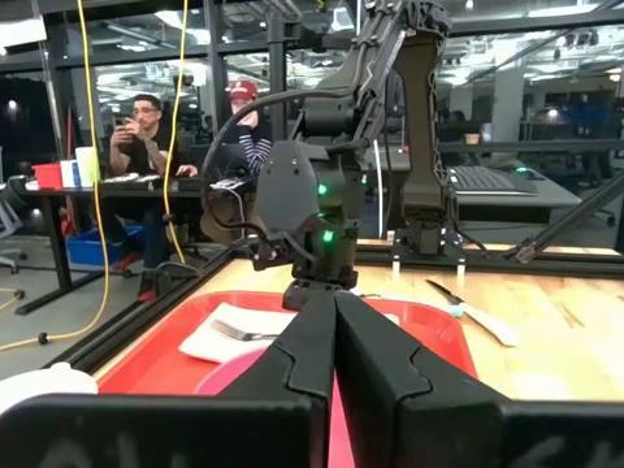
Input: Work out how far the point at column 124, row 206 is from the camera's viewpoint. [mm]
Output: 3043 mm.
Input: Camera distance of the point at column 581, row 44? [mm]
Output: 3212 mm.
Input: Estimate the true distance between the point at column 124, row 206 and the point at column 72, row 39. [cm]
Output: 201.3 cm.
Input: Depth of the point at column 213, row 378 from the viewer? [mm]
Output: 291 mm.
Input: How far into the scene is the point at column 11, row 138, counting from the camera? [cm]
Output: 412.3 cm.
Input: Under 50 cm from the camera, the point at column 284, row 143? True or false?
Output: True.
